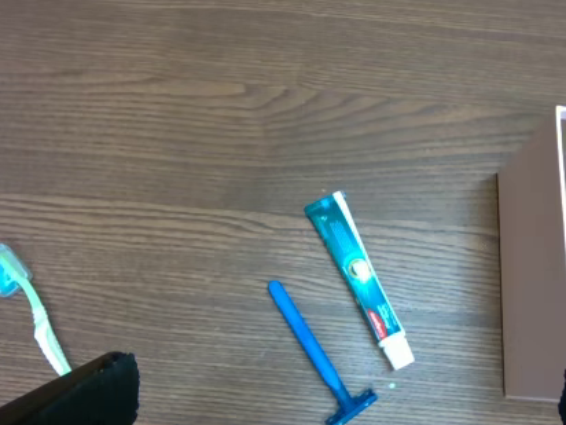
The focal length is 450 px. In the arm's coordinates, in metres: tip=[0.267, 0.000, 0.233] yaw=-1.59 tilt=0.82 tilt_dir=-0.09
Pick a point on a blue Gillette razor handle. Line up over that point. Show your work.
Blue Gillette razor handle: at (353, 405)
Going straight down, the gripper lands at: (318, 387)
Gap right in the picture: about 0.024 m
Gap up in the picture: about -0.012 m
Picture right, in the arm's axes = (cos(yaw), sin(yaw)) = (cos(-1.59), sin(-1.59)) = (-0.019, -1.000)
Picture up, in the arm's axes = (-sin(yaw), cos(yaw)) = (1.000, -0.019)
Move = gap right * picture right + gap up * picture up = 0.024 * (-0.019, -1.000) + (-0.012) * (1.000, -0.019) = (-0.012, -0.024) m
Goal = tip + move = (0.267, 0.000) + (-0.012, -0.024) = (0.255, -0.024) m
Length of the move = sqrt((-0.012)^2 + (-0.024)^2) = 0.027 m
Already lined up (within 0.02 m)? 0.027 >= 0.02, so no
